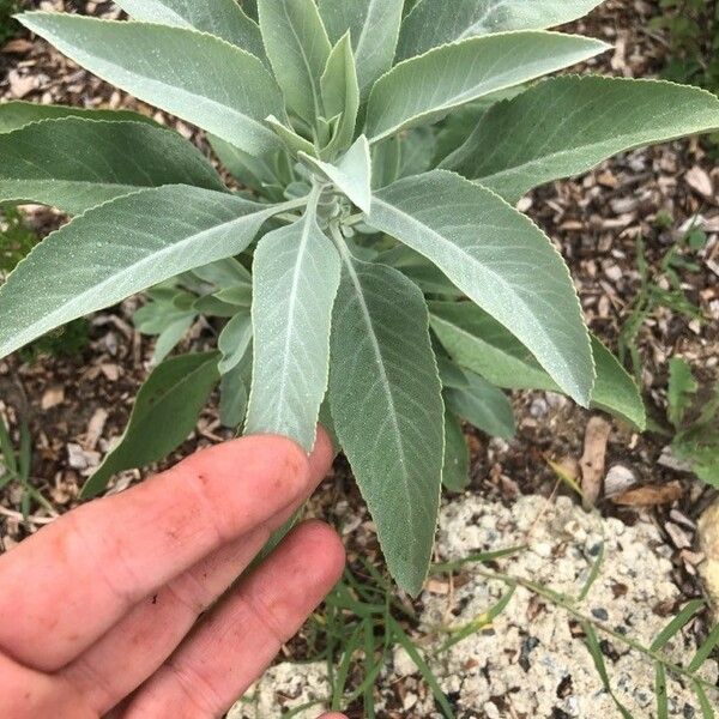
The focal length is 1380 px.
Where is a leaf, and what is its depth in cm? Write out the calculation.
Position in the image: (390, 411)
Endpoints: (368, 265), (414, 593)
Span in pixels = sqrt((414 - 368)^2 + (593 - 265)^2) = 331 px
Actual span: about 9.6 cm
Depth = focal length * actual span / span in pixels = 1380 * 9.6 / 331 = 40.0 cm
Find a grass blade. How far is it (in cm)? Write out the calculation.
Position in the image: (602, 665)
Endpoints: (582, 622), (624, 718)
Span in pixels = sqrt((624 - 582)^2 + (718 - 622)^2) = 105 px
Actual span: about 3.7 cm
Depth = focal length * actual span / span in pixels = 1380 * 3.7 / 105 = 48.6 cm
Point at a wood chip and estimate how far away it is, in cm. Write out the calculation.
Position in the image: (593, 460)
Endpoints: (587, 509), (599, 417)
Span in pixels = sqrt((599 - 587)^2 + (509 - 417)^2) = 93 px
Actual span: about 3.6 cm
Depth = focal length * actual span / span in pixels = 1380 * 3.6 / 93 = 53.4 cm
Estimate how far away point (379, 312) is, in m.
0.41
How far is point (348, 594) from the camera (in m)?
0.50
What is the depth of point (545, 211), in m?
0.56
